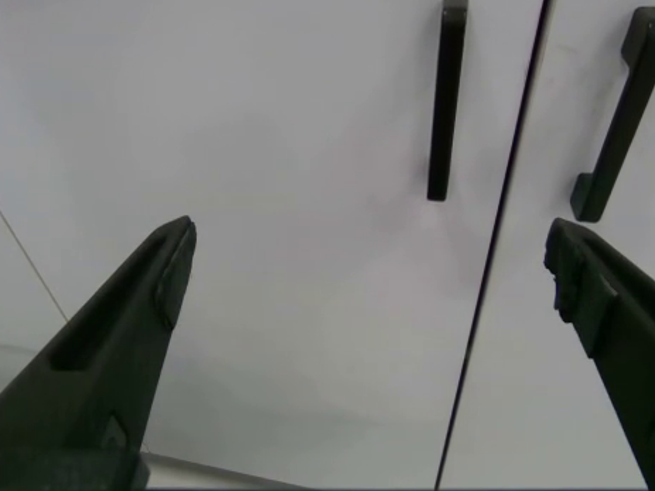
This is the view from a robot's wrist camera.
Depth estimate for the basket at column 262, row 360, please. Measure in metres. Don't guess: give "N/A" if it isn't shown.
N/A
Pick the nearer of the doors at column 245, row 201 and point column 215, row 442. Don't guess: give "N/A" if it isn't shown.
I'd say the doors at column 245, row 201.
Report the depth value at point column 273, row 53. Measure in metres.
The depth is 0.251 m.
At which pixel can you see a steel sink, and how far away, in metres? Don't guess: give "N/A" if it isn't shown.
N/A
